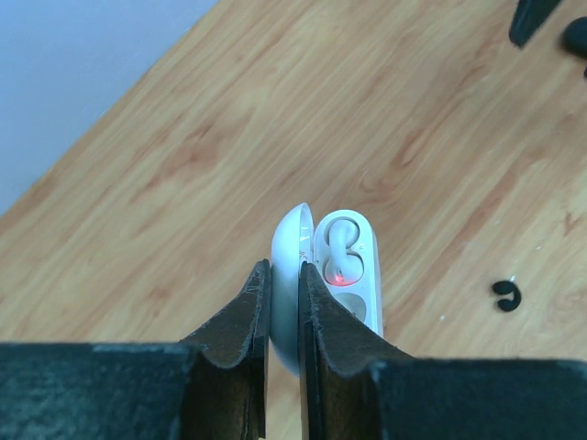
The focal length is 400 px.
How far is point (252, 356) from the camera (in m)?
0.075
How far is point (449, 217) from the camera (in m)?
0.380
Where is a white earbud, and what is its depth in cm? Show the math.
Location: (344, 269)
Endpoints: (343, 219), (343, 285)
Size in the image = 285 − 219 = 66 px
Physical size ≈ 2.7 cm
Distance = focal length × physical size ÷ size in the image = 400 × 2.7 ÷ 66 = 16.4 cm
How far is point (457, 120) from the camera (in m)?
0.410
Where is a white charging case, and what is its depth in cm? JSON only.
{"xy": [301, 245], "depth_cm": 14.4}
